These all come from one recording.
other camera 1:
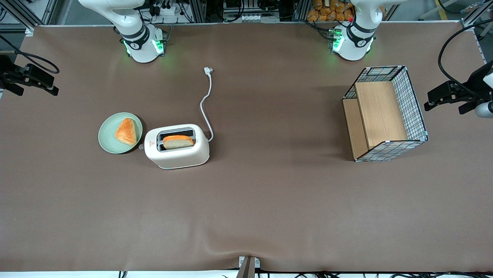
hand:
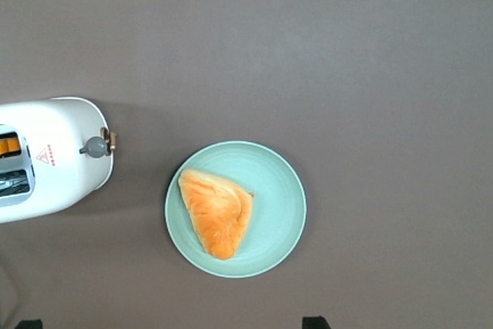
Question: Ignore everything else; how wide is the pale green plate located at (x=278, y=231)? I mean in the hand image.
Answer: about 20 centimeters

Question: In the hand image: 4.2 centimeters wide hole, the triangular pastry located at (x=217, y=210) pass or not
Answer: no

